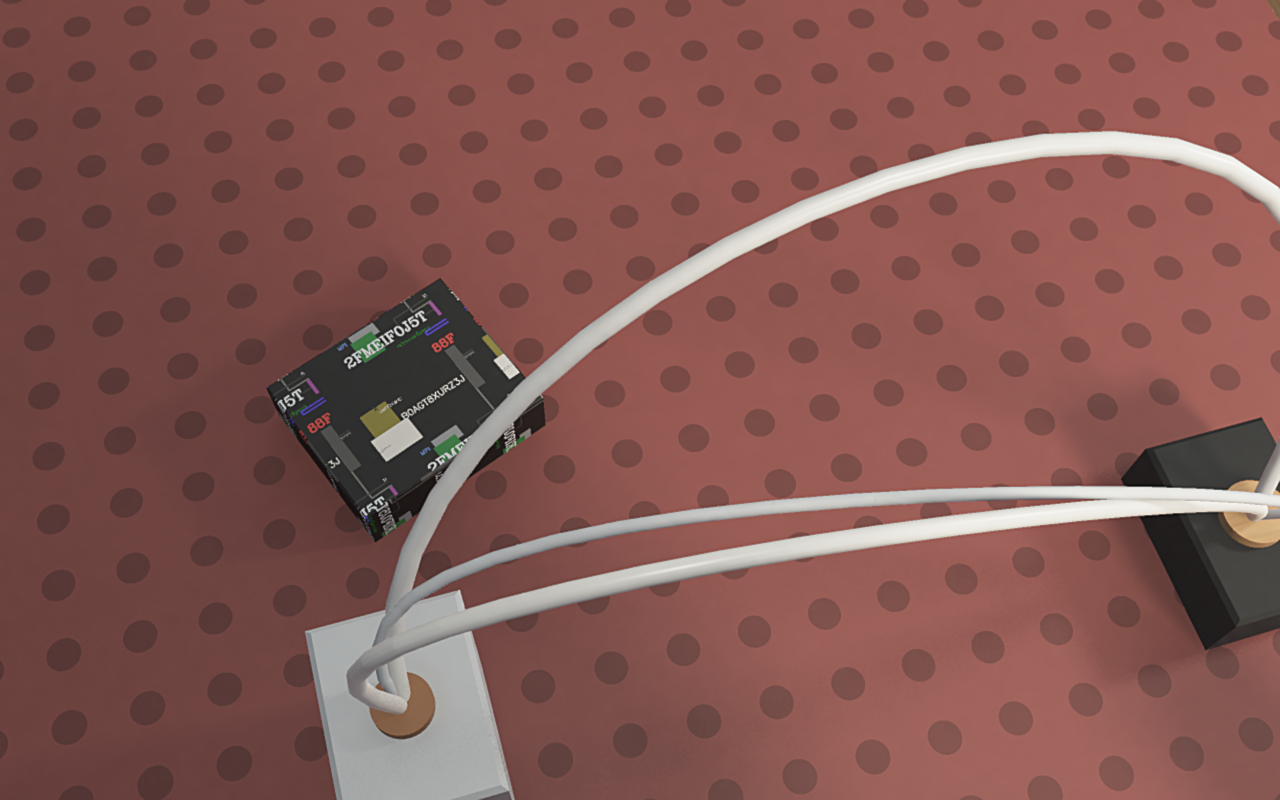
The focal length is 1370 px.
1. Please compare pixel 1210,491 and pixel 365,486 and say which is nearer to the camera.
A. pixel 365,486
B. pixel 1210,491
B.
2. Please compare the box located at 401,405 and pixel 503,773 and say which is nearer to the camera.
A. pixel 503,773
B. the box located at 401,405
A.
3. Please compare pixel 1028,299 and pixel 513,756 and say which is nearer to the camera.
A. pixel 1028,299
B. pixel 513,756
B.
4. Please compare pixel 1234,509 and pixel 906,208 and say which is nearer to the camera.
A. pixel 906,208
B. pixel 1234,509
B.
